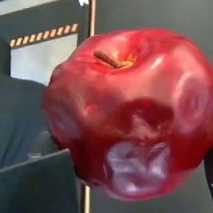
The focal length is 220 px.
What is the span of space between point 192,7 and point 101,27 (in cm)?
18.4

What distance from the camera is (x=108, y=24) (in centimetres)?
44.8

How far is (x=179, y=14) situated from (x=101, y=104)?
38.8cm

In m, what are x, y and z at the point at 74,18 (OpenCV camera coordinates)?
(-0.074, -0.210, 0.542)

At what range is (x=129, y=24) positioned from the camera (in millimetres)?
427

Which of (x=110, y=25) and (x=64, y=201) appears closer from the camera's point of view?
(x=64, y=201)

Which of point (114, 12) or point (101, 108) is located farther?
point (114, 12)

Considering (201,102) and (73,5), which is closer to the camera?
(201,102)

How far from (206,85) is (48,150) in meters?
0.065

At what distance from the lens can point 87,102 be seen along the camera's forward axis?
0.080 m

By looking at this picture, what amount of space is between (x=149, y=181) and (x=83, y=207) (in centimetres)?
21.3

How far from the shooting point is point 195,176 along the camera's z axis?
24.3 centimetres

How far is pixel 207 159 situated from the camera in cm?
9.3

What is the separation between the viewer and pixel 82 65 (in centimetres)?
8.9

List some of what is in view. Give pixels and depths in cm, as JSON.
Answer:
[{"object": "dark red apple", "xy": [135, 111], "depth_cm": 7.5}]

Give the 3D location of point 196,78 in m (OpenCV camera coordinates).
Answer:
(0.034, -0.011, 0.078)

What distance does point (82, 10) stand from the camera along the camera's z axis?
506 millimetres

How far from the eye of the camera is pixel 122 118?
0.249 ft
